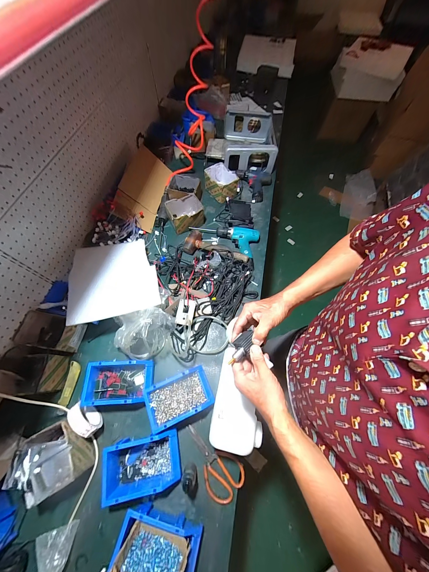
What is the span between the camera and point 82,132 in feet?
2.25

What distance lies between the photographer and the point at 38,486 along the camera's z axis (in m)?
0.45

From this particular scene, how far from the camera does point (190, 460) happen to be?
1.867 feet

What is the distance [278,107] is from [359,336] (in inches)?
67.01

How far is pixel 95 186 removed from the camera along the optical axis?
2.618ft

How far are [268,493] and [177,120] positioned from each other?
7.033 ft

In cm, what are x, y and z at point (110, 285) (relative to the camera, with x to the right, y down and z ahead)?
(-36.7, -0.1, 69.3)

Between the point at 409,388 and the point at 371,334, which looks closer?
the point at 409,388

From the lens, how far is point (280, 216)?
75.23 inches

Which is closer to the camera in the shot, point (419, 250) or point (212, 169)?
point (419, 250)

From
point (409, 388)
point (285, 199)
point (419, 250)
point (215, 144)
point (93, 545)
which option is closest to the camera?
point (409, 388)

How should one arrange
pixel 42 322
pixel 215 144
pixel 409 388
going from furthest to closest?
pixel 215 144 > pixel 42 322 > pixel 409 388

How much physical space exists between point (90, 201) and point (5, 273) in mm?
391

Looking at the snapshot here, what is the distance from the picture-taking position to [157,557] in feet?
1.46

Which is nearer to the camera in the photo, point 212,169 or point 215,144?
point 212,169

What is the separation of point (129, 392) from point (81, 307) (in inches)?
12.04

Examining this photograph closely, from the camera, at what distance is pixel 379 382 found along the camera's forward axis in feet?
0.67

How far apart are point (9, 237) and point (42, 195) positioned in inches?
6.28

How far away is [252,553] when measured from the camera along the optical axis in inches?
38.70

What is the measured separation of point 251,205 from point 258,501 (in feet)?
5.11

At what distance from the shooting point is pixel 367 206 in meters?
1.95

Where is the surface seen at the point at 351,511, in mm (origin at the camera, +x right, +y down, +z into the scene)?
(173, 286, 250)

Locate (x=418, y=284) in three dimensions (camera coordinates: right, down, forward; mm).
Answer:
(204, -2, 197)
